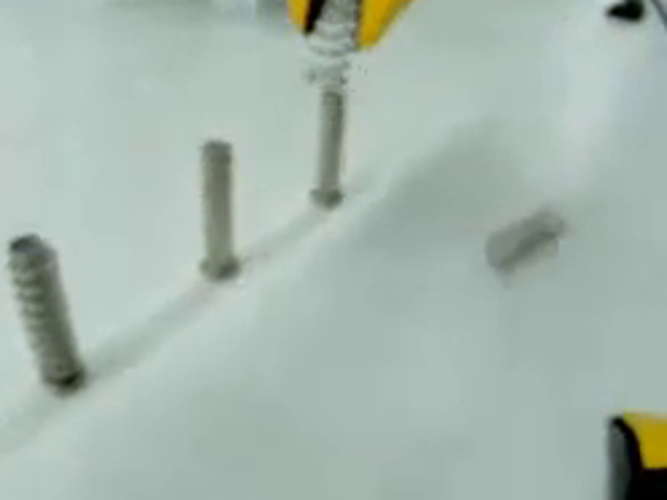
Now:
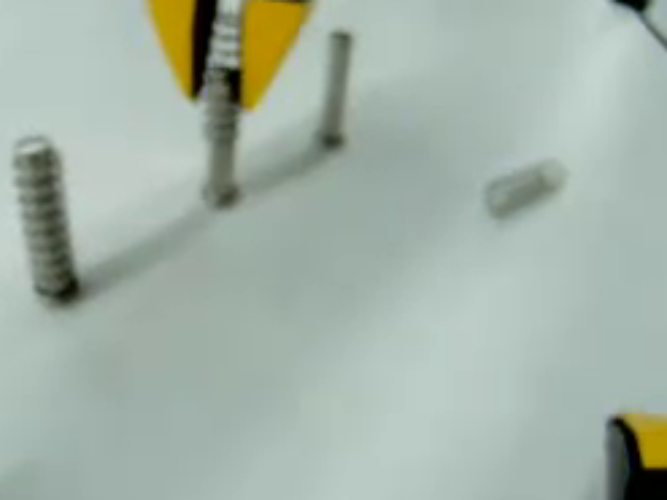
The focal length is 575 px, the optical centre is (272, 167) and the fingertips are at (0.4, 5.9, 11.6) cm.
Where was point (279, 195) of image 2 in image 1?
[281, 260]
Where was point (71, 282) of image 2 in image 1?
[75, 370]
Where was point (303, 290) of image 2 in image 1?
[308, 362]
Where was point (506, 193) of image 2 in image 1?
[512, 242]
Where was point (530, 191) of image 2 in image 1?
[538, 238]
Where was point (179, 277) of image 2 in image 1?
[182, 357]
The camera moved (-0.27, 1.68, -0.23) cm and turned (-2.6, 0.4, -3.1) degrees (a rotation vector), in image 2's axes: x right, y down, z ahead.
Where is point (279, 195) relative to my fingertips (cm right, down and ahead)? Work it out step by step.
In image 1: (281, 260)
Lens distortion: small
Without the rotation = (281, 260) rotated by (2.6, -0.4, 3.1) degrees = (273, 234)
Shift in y = 234 − 195 = 39 px
Pixels from centre = 234 − 167 = 67 px
Depth = (focal length × move down − pixels from centre × move ahead) / shift = (575 × 1.68 − 67 × (-0.23)) / 39 = (966 − (-15.41)) / 39 = 981.41 / 39 = 25.2 cm
Right of the camera = (x − centre x) × depth / focal length = (279 − 272) × 25.2 / 575 = 0.3 cm
Down from the camera = (y − centre y) × depth / focal length = (195 − 167) × 25.2 / 575 = 1.2 cm
Offset = (right, down, depth) − fingertips = (0.3, 1.2, 25.2) − (0.4, 5.9, 11.6) = (-0.1, -4.7, 13.6) cm
If I closed now, would that point be between the fingertips? no
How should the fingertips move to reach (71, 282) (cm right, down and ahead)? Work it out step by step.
In image 1: (75, 370)
Lens distortion: too large to triangulate
Estimated depth ≈ 18.2 cm
Right of the camera ≈ -6.7 cm
Down from the camera ≈ 3.9 cm
Offset = (right, down, depth) − fingertips = (-6.7, 3.9, 18.2) − (0.4, 5.9, 11.6) = (-7.1, -2.0, 6.6) cm
If I closed now, would that point be between the fingertips? no
